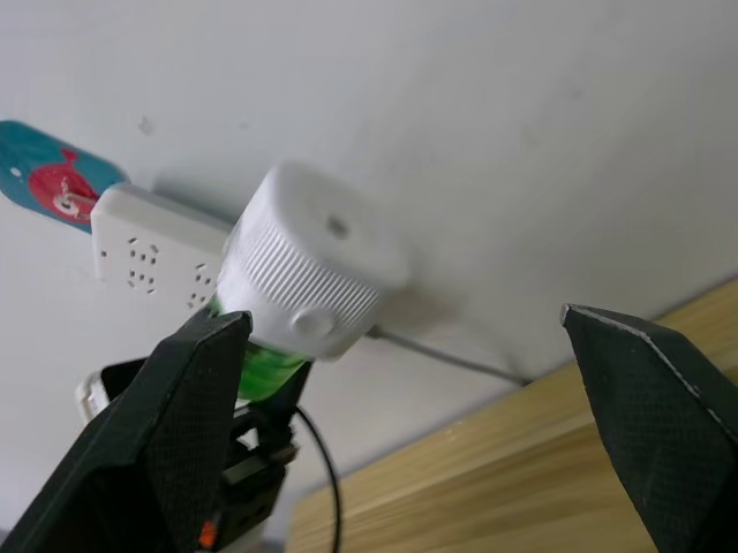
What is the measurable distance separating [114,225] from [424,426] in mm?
400

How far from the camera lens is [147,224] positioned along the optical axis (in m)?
0.289

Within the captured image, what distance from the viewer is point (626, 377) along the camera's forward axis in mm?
79

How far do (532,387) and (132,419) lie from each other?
0.419 m

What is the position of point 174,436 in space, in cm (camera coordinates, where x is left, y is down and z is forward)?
(2.8, 2.2, 6.5)

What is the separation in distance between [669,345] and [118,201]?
303 mm

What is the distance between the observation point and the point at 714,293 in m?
0.312

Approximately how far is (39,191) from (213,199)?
12.6 cm

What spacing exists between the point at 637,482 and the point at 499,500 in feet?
1.234

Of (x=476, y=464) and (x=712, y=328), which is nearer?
(x=712, y=328)

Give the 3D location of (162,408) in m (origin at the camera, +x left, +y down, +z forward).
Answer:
(0.029, 0.018, 0.063)

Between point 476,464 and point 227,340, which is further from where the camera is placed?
point 476,464

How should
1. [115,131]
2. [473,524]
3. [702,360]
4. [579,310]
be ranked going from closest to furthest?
[702,360] → [579,310] → [115,131] → [473,524]

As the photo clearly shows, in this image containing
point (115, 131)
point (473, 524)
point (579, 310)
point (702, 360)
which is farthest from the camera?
point (473, 524)

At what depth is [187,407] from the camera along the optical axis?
0.069 metres

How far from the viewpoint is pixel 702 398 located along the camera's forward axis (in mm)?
62

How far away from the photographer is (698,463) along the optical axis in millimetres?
63

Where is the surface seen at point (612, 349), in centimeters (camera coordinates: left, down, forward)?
(-4.5, 1.3, 8.3)

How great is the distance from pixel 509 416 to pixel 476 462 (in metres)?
0.059

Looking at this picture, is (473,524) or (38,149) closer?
(38,149)

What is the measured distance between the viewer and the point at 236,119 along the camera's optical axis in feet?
0.875

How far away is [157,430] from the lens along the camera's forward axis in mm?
61

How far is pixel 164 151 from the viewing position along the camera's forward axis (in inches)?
11.16
